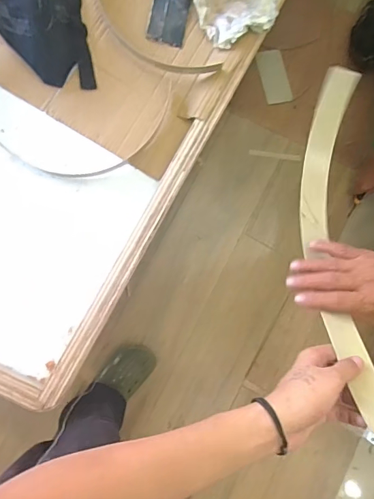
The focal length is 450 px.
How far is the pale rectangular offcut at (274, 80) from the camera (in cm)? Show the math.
Opposite edges: (266, 50), (281, 103)
Real size ≈ 17.5 cm
Apparent size = √((281 - 266)² + (103 - 50)²) = 55 px
Depth = focal length × real size / apparent size = 450 × 17.5 / 55 = 143.2 cm
